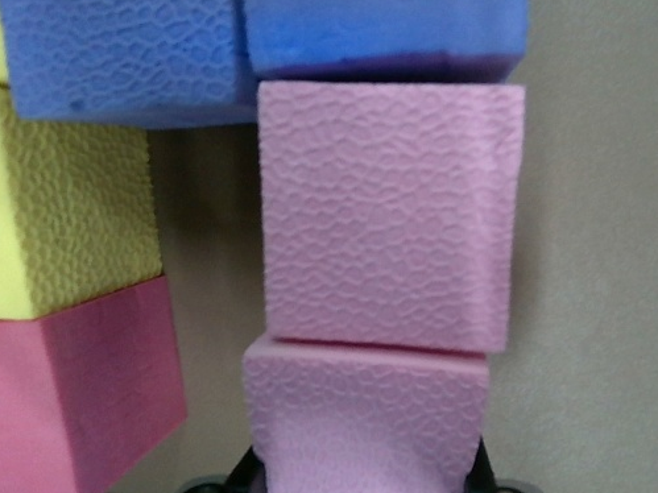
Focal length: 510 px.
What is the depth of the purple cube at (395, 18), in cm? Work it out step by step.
Physical span ~ 6.1 cm
Opposite edges: (244, 18), (526, 18)
Apparent span = 526 - 244 = 282 px
Depth = focal length * physical span / apparent span = 510 * 6.1 / 282 = 11.0 cm
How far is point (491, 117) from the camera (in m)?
0.109
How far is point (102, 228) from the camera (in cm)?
16.2
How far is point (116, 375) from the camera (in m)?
0.164
